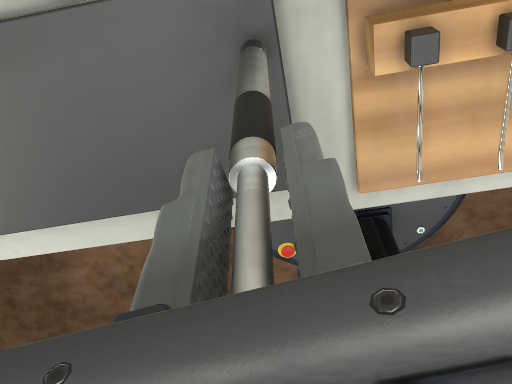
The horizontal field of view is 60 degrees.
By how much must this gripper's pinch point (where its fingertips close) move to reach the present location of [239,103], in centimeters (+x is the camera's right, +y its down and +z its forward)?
(-0.7, -2.6, 2.8)

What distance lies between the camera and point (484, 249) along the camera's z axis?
0.204ft

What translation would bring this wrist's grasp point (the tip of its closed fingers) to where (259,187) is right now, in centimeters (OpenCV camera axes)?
(0.1, 0.9, -2.4)

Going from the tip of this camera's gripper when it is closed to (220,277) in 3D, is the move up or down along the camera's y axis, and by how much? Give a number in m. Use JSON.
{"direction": "down", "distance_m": 0.033}

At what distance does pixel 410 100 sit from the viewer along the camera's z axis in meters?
0.301

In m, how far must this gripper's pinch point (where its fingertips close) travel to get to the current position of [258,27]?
0.142

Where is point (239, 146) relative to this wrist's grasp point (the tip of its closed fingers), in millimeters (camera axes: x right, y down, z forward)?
(-5, -5, -6)

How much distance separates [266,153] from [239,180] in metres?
0.014

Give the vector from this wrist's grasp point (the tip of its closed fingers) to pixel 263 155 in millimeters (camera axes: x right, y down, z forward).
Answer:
(2, -1, -13)

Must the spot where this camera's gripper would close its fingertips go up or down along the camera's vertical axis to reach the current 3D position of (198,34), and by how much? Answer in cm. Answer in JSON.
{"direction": "up", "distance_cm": 8.5}

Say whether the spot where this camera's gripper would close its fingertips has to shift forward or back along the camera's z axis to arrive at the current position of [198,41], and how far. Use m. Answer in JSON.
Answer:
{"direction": "forward", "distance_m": 0.116}

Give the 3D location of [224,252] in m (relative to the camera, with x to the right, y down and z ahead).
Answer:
(-0.009, 0.017, 0.126)

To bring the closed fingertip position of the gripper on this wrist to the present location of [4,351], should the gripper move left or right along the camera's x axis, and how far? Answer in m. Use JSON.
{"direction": "left", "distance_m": 0.043}

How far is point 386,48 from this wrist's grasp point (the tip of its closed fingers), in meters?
0.147

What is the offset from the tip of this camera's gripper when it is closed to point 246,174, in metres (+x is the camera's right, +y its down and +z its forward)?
(-0.003, 0.005, -0.018)

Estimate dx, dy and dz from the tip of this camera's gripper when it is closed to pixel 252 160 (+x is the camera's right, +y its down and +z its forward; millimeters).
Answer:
(-1, 1, -15)

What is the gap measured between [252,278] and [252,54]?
168 mm

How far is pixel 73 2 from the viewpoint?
27.4 centimetres

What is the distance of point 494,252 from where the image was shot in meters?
0.061
